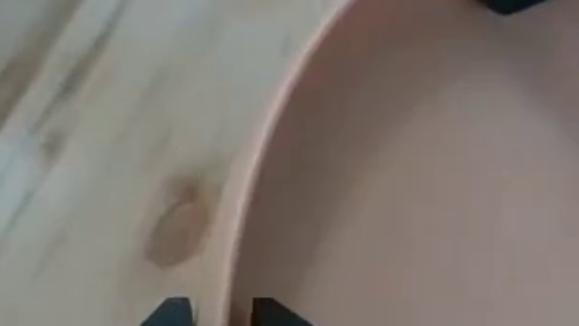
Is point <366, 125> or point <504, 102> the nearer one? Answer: point <366, 125>
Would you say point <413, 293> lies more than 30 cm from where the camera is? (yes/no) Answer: No.
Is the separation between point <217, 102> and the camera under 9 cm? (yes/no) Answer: No.
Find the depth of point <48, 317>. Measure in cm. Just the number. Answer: 16.8
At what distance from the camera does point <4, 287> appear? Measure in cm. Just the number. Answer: 16.3
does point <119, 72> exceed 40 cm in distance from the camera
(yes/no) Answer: No.
